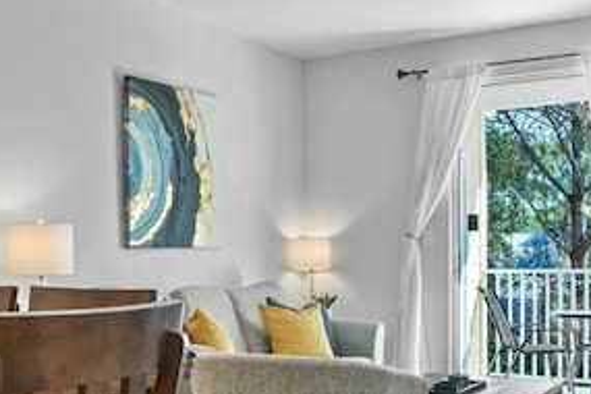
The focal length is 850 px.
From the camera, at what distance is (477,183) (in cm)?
666

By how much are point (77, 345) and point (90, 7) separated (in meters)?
3.98

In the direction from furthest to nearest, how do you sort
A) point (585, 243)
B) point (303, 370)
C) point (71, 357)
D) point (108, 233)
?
point (585, 243) > point (108, 233) > point (303, 370) > point (71, 357)

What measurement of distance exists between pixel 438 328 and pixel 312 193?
1500mm

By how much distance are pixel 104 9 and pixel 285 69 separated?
7.12ft

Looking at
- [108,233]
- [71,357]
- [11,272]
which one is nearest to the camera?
[71,357]

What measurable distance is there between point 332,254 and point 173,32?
7.44 ft

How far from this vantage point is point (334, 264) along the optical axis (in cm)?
681

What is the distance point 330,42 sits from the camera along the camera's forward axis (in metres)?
6.56

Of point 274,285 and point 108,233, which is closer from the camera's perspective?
point 108,233

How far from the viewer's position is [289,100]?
6919 millimetres

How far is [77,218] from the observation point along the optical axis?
4.68 meters

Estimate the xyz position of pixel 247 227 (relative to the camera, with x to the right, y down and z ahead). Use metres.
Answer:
(-0.35, 0.23, 6.25)

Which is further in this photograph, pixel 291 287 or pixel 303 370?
pixel 291 287

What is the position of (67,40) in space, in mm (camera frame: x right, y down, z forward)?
(-1257, -858, 4678)

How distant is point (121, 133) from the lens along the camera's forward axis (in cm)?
499

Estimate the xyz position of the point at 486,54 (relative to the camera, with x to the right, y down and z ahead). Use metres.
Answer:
(1.39, -1.03, 6.38)

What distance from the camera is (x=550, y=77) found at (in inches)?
243

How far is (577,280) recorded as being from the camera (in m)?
7.67

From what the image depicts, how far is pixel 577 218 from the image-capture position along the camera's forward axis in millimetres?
9024

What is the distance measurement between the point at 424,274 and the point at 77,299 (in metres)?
4.39

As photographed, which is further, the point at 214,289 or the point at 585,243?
the point at 585,243

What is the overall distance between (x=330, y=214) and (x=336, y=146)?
55cm
